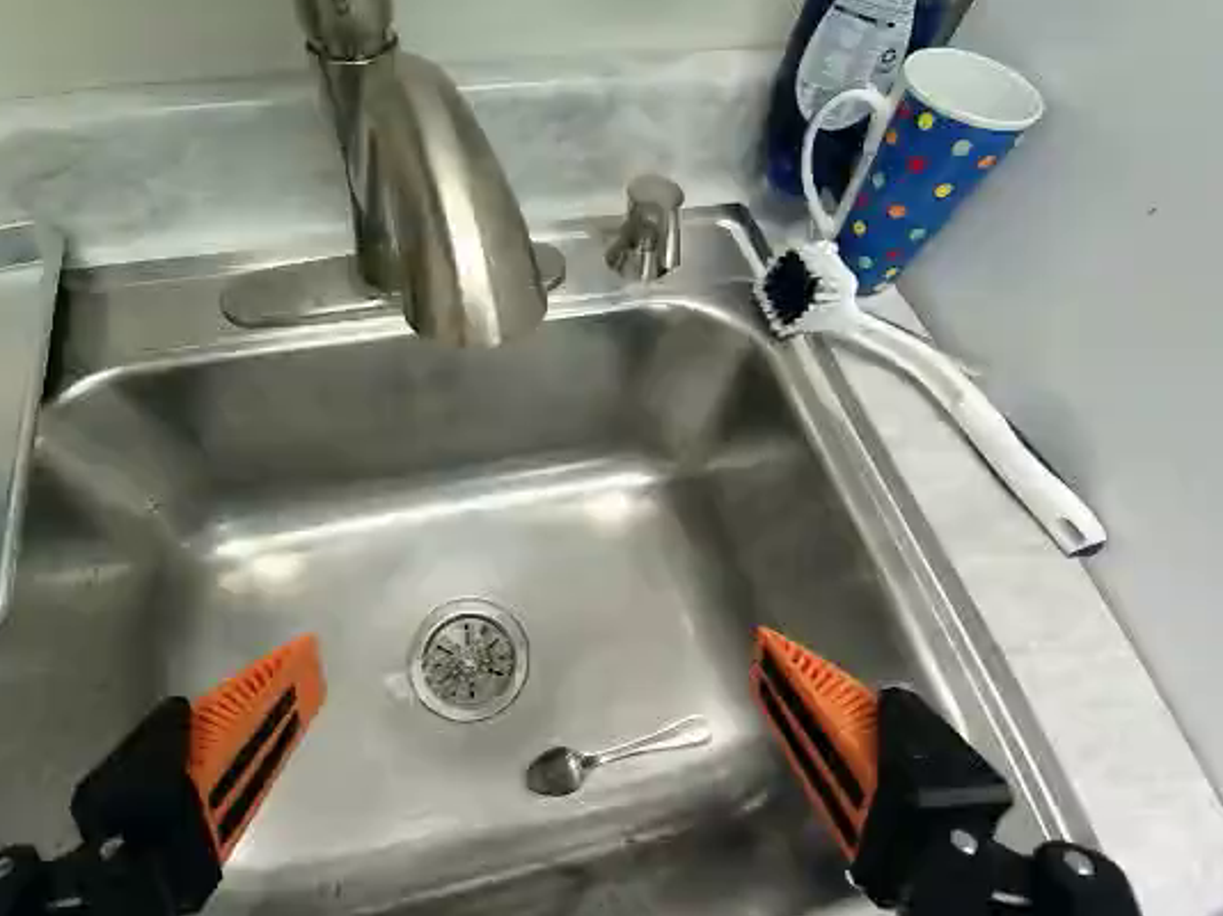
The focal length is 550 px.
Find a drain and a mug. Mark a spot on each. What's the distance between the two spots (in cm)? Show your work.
Drain: at (468, 658), depth ≈ 51.8 cm
Mug: at (935, 163), depth ≈ 34.0 cm
Gap across the image ≈ 47.6 cm
Depth gap = 51.8 − 34.0 = 17.8 cm
Straight-line distance = √(gap across the image² + depth gap²) = √(47.6² + 17.8²) = 50.8 cm
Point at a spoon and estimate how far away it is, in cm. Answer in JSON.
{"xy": [562, 768], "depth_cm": 47.6}
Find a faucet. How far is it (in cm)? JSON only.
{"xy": [440, 195], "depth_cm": 17.8}
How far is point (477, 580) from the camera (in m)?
0.546
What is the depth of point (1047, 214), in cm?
34.5
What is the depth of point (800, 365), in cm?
41.2
